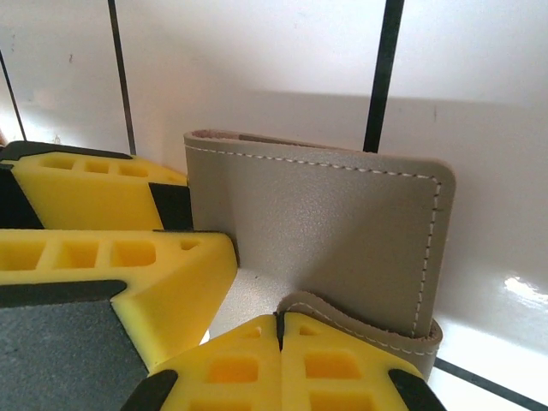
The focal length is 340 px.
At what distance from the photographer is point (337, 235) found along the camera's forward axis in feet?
0.27

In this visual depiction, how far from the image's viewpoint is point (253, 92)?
0.330 ft

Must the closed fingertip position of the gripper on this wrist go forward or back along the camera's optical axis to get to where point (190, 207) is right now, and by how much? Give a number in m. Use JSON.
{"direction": "forward", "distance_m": 0.030}

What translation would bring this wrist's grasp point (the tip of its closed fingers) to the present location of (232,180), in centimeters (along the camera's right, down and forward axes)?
(-1.3, -4.2, 0.1)

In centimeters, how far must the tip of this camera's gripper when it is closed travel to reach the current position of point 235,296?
2.6

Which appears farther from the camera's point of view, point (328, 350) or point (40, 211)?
point (40, 211)

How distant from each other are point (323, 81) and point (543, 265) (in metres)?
0.07

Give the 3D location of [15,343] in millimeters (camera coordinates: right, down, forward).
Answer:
(-49, 25, 63)

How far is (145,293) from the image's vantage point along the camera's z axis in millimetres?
71

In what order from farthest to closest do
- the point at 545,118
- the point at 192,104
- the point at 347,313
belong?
the point at 192,104 > the point at 347,313 > the point at 545,118

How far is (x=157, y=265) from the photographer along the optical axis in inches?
3.11

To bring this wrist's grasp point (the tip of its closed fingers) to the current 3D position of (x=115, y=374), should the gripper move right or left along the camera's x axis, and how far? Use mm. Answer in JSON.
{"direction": "left", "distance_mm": 38}

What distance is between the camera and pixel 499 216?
0.08 metres

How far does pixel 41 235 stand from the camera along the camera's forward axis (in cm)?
7.8

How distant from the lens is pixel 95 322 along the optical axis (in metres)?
0.07

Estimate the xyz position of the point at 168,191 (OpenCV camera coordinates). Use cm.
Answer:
(-3.7, -0.6, 11.8)

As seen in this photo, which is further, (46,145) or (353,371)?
(46,145)

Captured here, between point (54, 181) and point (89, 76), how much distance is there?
6.0 centimetres

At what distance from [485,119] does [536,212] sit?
23 mm

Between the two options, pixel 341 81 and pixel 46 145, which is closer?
pixel 341 81

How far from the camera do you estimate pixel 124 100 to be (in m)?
0.13

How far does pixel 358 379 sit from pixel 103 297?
0.05m

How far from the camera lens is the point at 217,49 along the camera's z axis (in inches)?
4.01

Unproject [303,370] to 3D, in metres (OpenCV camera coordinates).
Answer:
(0.006, 0.031, 0.064)

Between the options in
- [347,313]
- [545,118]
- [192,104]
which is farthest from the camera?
[192,104]
